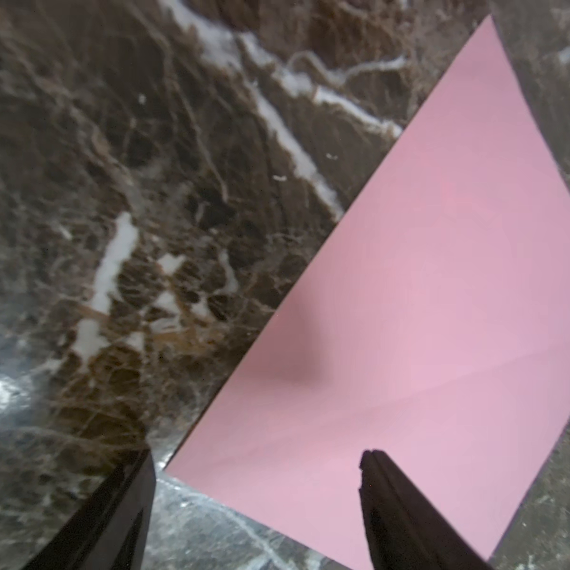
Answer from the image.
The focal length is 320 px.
Q: Does the TCP fall short of the pink paper located at (434, 337) after 9 centimetres along its heading? Return a boolean.
A: false
Q: To get the tool pointing straight at the pink paper located at (434, 337), which way do I go and by how much?
A: right: 7.6 centimetres and up: 0.9 centimetres
